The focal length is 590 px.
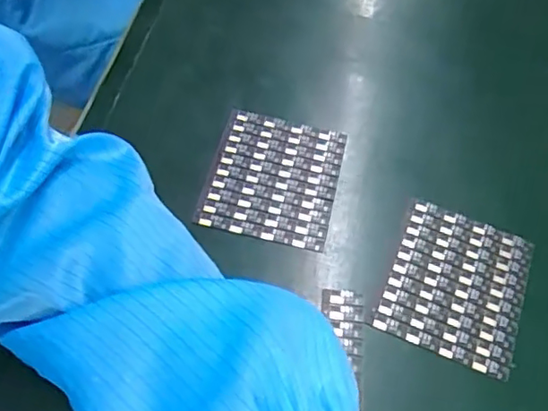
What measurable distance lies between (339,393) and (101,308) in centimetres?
10.9

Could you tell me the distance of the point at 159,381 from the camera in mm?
236

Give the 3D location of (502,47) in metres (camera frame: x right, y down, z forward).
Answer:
(0.181, -0.125, 0.462)

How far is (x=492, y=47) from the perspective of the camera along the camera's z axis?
0.46 m

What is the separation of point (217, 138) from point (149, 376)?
20.5 cm

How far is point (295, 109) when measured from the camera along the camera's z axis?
0.42 m

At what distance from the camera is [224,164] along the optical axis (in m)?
0.39

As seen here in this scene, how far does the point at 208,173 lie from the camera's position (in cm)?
38.8

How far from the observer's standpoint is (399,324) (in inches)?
13.26

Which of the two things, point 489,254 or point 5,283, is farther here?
point 489,254

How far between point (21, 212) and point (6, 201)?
16 millimetres

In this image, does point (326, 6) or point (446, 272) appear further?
point (326, 6)

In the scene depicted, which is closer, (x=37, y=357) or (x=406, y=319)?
(x=37, y=357)

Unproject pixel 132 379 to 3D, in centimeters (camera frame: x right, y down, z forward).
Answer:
(-5.7, 7.0, 24.0)

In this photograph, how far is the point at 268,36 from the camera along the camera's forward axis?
46.1 cm

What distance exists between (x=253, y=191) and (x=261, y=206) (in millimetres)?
12

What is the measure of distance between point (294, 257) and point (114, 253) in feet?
0.42

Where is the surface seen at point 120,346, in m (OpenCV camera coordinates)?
(-0.063, 0.058, 0.245)

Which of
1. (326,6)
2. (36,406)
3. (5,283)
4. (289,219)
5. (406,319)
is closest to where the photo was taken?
(5,283)

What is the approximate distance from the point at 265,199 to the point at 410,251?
9.7 cm

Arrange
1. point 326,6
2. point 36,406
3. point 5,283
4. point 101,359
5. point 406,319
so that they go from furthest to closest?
point 326,6
point 406,319
point 36,406
point 5,283
point 101,359

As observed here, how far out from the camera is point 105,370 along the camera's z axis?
0.802 feet

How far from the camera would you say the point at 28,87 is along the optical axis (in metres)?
0.27
